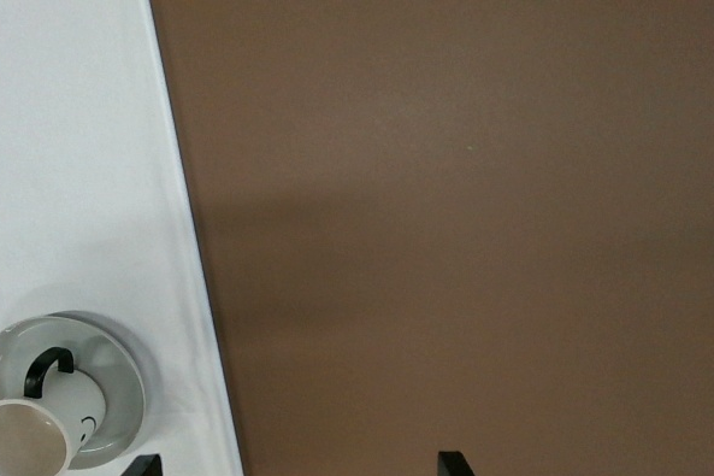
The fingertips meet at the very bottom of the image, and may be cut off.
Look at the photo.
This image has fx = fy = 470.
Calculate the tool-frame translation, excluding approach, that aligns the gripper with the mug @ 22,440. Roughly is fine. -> left 11 in, down 5 in
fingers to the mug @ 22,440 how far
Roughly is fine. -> around 17 in
